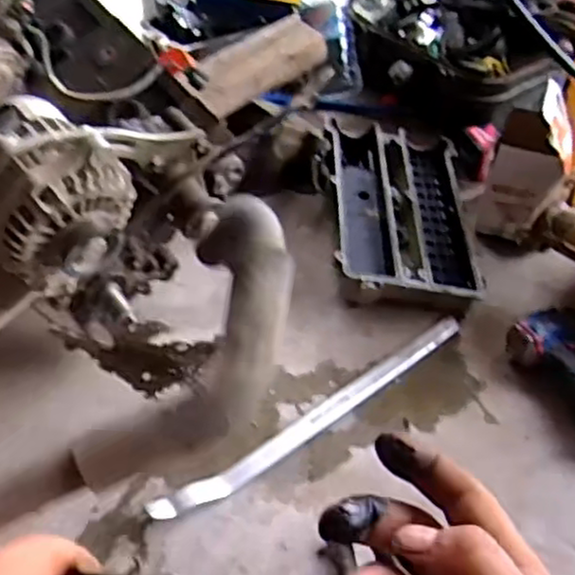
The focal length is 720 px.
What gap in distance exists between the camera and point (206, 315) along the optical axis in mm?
996

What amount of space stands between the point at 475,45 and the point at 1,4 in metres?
0.801

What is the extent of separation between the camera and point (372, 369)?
91.8cm

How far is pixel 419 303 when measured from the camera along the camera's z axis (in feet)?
3.232

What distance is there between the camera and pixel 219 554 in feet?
2.469

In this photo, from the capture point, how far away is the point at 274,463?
2.695ft

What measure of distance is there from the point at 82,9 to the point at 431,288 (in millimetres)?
556

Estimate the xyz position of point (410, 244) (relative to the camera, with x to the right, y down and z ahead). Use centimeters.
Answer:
(17.8, -6.2, 103.1)

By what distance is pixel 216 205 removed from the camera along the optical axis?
2.349 feet

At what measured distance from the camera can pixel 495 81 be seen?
1208 mm

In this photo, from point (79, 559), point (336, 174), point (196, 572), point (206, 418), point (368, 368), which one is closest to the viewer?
point (206, 418)

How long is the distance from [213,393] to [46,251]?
0.442 metres

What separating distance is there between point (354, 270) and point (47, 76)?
0.439 meters

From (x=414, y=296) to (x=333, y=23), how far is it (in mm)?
597

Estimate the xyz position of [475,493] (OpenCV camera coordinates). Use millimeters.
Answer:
(81, 89, 313)

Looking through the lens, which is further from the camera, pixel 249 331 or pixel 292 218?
pixel 292 218

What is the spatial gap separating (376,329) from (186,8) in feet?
2.375

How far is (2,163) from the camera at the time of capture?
0.596 meters

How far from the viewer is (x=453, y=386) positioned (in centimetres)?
92.1

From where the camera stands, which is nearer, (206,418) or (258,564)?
(206,418)

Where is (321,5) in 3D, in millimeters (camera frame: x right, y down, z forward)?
(62, -516, 1289)

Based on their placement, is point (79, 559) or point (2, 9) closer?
point (79, 559)

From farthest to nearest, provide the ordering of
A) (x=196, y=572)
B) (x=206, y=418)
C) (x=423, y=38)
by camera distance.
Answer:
(x=423, y=38) > (x=196, y=572) > (x=206, y=418)
